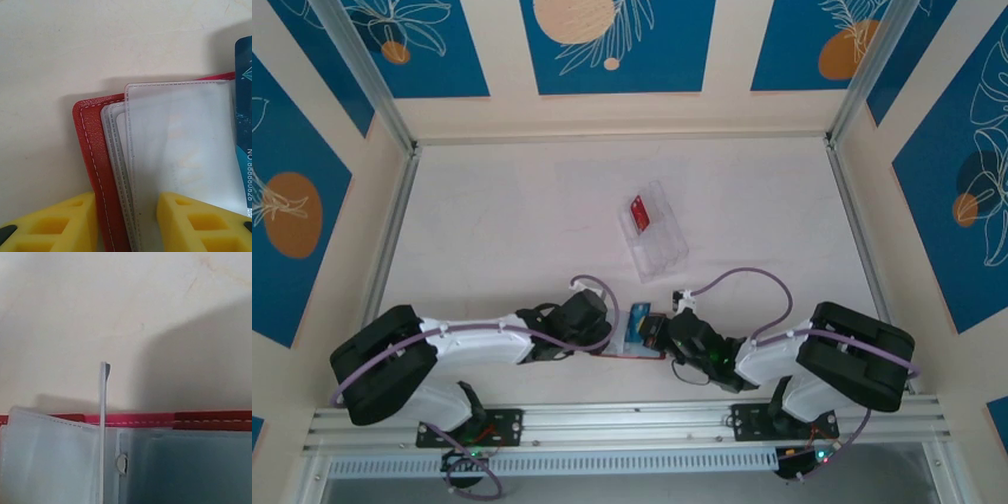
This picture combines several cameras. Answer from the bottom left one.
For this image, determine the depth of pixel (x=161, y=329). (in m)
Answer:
0.131 m
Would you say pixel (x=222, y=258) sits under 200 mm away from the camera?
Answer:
Yep
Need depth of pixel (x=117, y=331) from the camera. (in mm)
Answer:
146 mm
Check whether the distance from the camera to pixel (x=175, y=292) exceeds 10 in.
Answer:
Nope
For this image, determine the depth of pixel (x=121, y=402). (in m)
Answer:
0.138 m
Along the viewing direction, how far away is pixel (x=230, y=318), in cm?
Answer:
11.3 cm
